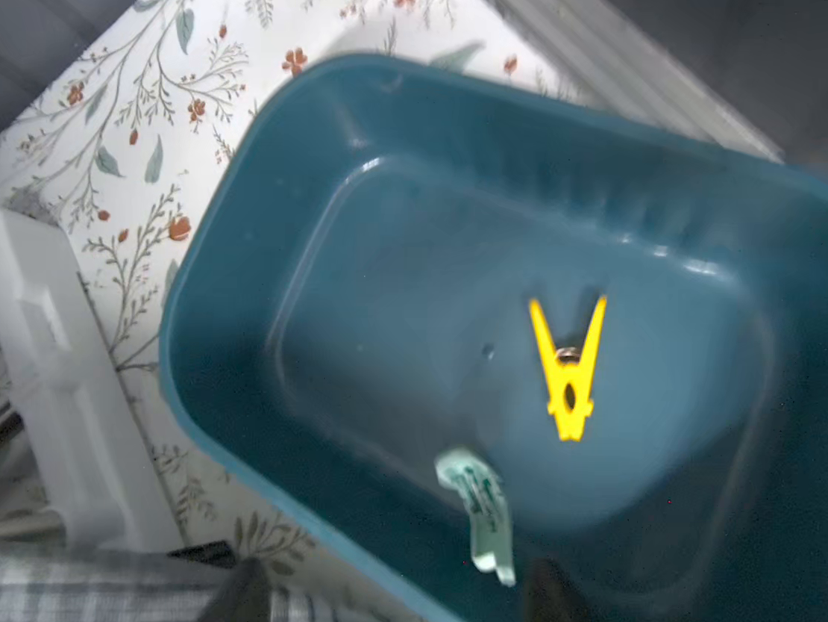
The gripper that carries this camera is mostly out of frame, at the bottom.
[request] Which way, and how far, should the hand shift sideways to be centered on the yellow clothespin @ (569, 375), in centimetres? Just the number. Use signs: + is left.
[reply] -6.7
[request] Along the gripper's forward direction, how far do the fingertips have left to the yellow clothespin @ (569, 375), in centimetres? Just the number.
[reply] 11.3
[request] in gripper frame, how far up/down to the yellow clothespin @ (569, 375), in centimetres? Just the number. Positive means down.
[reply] 3.1
